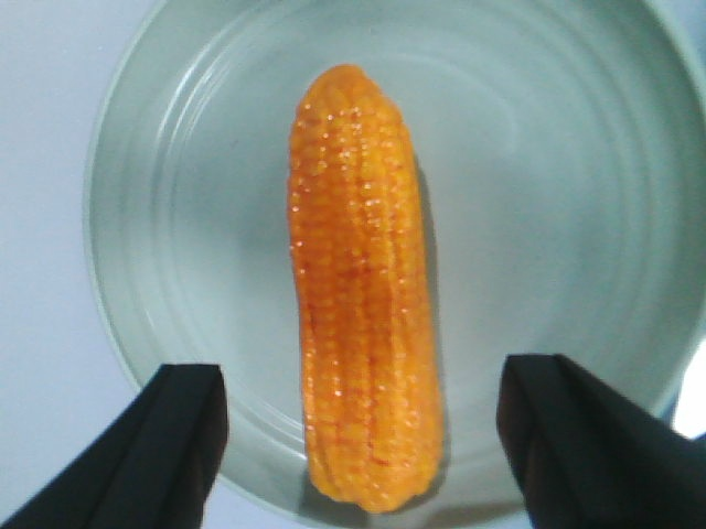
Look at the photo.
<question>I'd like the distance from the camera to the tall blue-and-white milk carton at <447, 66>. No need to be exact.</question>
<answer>I don't see any tall blue-and-white milk carton in this image.</answer>
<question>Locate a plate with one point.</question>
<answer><574, 198></answer>
